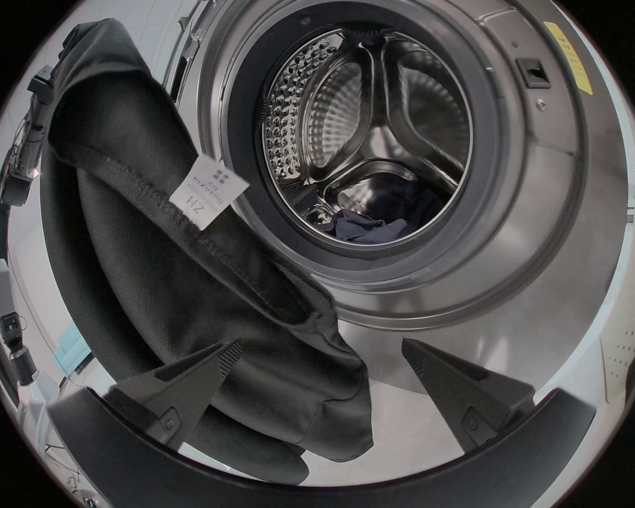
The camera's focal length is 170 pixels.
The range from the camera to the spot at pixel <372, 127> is 12.7 in.
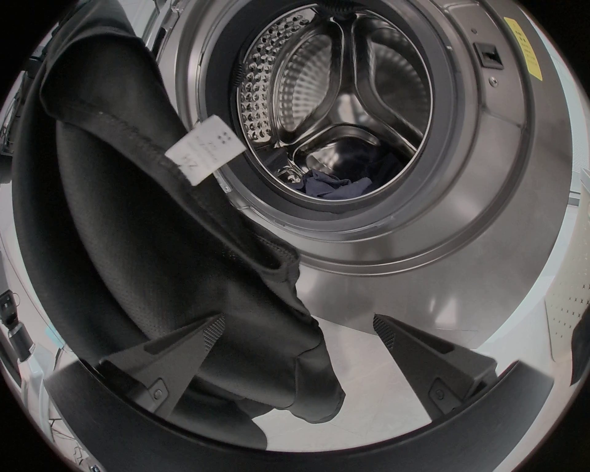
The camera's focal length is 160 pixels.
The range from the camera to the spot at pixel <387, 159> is 13.0 in.
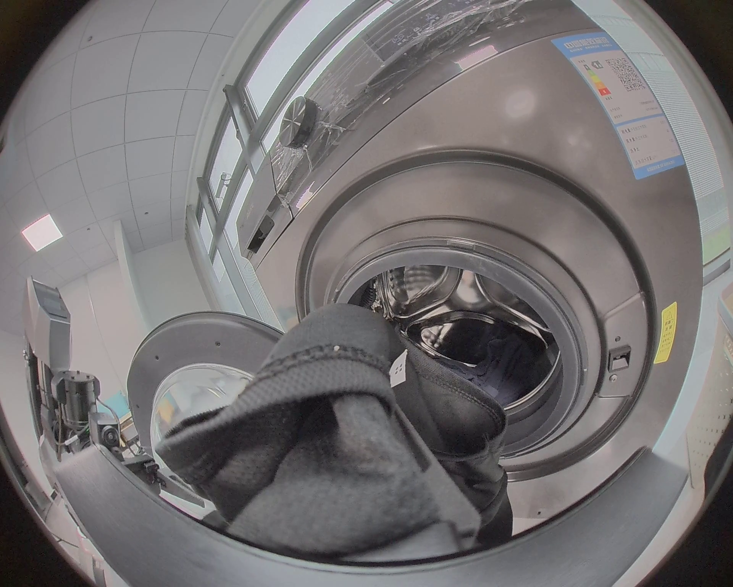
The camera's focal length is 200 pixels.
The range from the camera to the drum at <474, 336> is 18.3 in.
